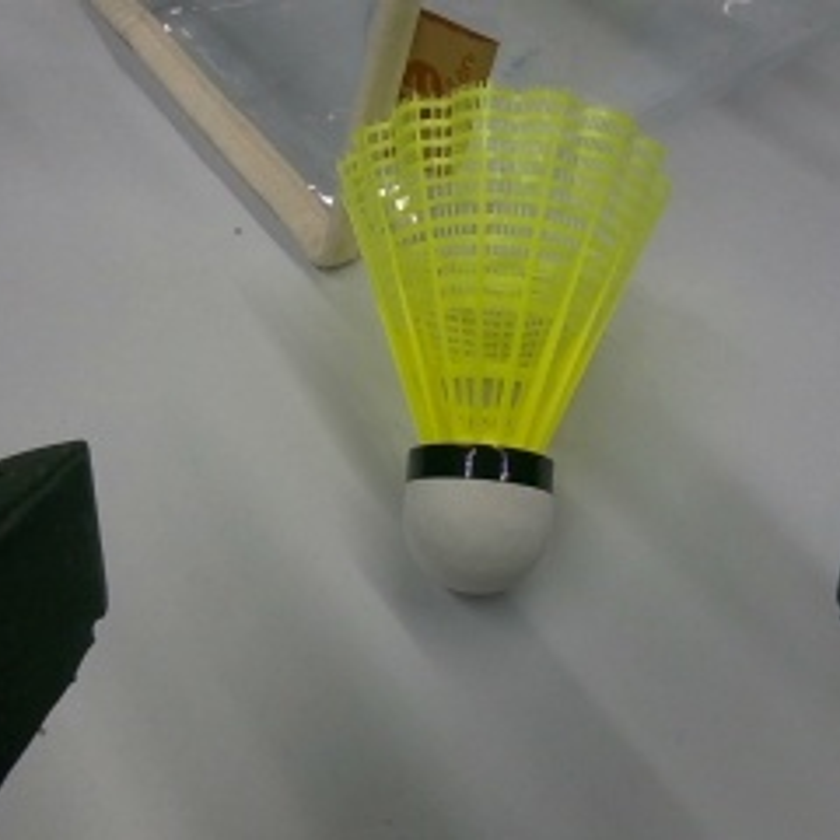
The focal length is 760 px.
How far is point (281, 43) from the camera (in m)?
0.227
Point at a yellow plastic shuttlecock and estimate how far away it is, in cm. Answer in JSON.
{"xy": [505, 183], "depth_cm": 12.8}
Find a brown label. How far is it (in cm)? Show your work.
Pixel: (449, 61)
Edge pixels: (409, 53), (487, 73)
Apparent size = sqrt((487 - 409)**2 + (73 - 53)**2) = 81 px
Physical size ~ 1.6 cm
Distance from the camera = focal length * physical size / apparent size = 760 * 1.6 / 81 = 15.0 cm
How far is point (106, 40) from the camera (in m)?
0.231
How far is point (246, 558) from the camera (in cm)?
14.7
